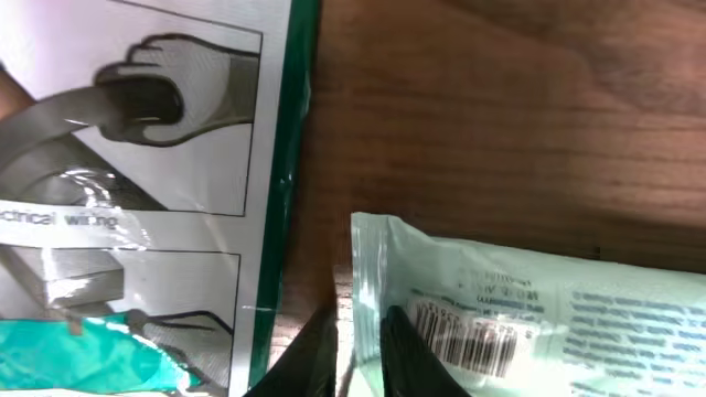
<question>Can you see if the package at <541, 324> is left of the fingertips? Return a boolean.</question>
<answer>false</answer>
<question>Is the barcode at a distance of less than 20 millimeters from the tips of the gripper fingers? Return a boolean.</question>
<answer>false</answer>
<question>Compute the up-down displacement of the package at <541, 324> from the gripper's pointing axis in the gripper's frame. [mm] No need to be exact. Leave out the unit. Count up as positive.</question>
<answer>7</answer>
